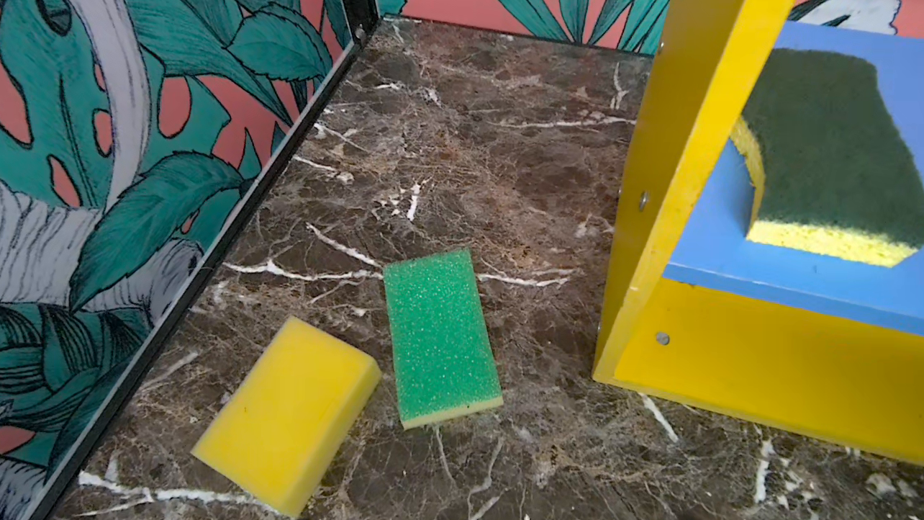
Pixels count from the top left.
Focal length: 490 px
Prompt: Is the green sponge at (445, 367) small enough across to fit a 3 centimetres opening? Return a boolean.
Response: false

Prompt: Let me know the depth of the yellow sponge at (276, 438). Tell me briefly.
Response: The yellow sponge at (276, 438) appears at a camera distance of 29.7 centimetres.

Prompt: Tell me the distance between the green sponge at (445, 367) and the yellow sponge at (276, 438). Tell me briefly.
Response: distance from the green sponge at (445, 367) to the yellow sponge at (276, 438) is roughly 11.1 centimetres

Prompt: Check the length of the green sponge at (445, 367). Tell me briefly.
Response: The actual length of the green sponge at (445, 367) is close to 11.5 centimetres.

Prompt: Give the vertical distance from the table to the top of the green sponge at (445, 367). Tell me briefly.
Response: The top of the green sponge at (445, 367) is 2.2 centimetres above the table.

